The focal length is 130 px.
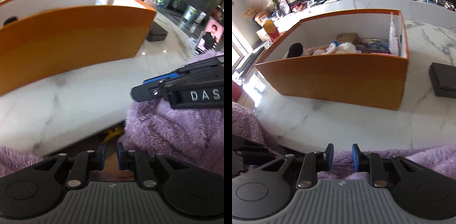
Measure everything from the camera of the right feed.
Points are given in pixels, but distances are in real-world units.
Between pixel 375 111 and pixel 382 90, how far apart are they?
0.055 meters

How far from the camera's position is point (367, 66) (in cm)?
15.4

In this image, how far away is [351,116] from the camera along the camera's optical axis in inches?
9.26

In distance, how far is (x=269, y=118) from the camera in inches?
11.11

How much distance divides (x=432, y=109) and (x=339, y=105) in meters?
0.184

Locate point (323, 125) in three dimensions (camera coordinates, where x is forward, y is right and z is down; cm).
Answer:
(23.9, -3.8, 2.5)

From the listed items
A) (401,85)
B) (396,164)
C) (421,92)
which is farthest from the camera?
(421,92)

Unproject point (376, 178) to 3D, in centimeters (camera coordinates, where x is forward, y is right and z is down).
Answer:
(5.9, 1.7, 3.5)

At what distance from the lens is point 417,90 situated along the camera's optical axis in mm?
230

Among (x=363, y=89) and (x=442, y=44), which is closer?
(x=363, y=89)

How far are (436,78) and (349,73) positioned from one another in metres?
0.183

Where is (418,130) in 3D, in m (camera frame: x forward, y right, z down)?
(0.193, 0.129, 0.031)

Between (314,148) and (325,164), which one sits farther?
(314,148)

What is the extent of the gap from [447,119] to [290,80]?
1.043ft

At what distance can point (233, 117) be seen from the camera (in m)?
0.182

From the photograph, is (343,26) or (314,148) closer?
(314,148)

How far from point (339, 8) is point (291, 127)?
1.768 metres

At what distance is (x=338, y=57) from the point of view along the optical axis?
6.09 inches

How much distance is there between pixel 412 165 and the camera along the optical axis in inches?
2.76

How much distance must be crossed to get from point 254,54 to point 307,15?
4.592 feet

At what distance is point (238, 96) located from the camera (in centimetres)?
37.9

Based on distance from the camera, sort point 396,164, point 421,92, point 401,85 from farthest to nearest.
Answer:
point 421,92 > point 401,85 > point 396,164

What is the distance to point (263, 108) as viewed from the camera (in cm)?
30.8
